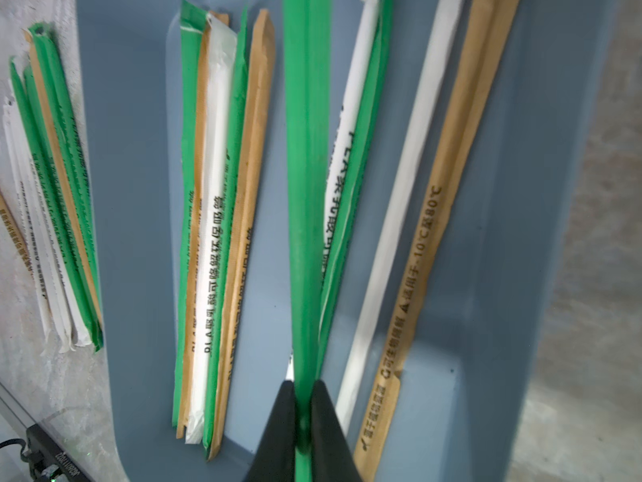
Q: Tell me: the shallow slate-blue plastic storage box @ column 128, row 209 or point column 421, row 221, which is nearer the camera?
A: point column 421, row 221
Q: Tell me: point column 289, row 465 or point column 456, row 33, which is nearer the camera?
A: point column 289, row 465
Q: Tell me: point column 268, row 286 or point column 510, row 32, which is nearer the camera?
A: point column 510, row 32
